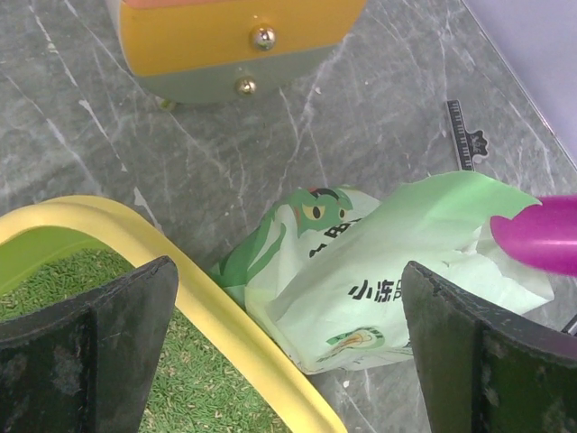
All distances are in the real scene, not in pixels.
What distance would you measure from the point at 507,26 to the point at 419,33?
0.618 ft

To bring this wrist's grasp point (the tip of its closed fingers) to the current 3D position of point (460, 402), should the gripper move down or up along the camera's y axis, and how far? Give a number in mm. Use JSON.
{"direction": "down", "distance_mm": 26}

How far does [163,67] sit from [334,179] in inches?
9.13

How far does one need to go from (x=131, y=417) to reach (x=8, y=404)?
0.174 ft

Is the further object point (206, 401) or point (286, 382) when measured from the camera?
point (206, 401)

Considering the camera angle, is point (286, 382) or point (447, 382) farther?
point (286, 382)

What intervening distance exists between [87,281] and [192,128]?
19.8cm

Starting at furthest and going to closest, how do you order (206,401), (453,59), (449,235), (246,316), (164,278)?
(453,59), (206,401), (246,316), (449,235), (164,278)

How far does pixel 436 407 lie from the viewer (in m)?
0.11

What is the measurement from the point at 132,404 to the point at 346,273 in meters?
0.12

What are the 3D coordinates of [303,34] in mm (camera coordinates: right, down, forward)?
(15, -177, 378)

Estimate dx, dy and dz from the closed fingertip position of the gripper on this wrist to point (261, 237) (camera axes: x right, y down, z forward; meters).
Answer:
(-0.022, 0.000, 0.186)

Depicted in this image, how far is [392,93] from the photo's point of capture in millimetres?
546

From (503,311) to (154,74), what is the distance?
346 millimetres

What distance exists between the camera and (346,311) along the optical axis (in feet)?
0.72

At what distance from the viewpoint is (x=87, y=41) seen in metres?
0.44

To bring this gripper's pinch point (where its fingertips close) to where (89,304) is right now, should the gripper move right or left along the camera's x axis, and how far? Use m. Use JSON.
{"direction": "left", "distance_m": 0.048}

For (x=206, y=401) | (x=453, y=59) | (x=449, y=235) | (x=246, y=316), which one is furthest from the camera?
(x=453, y=59)

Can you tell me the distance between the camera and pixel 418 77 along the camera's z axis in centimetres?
56.8

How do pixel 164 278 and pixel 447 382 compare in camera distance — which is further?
pixel 164 278

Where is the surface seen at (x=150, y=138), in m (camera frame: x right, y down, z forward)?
(-0.152, -0.086, 0.434)

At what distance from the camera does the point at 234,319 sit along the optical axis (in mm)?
317

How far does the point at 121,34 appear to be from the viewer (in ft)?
0.99

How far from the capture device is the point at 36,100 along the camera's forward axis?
0.41 metres

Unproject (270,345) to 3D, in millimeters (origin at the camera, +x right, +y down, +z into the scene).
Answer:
(-14, 107, 325)

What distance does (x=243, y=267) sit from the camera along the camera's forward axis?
340 millimetres

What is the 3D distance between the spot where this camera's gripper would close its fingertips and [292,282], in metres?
0.07
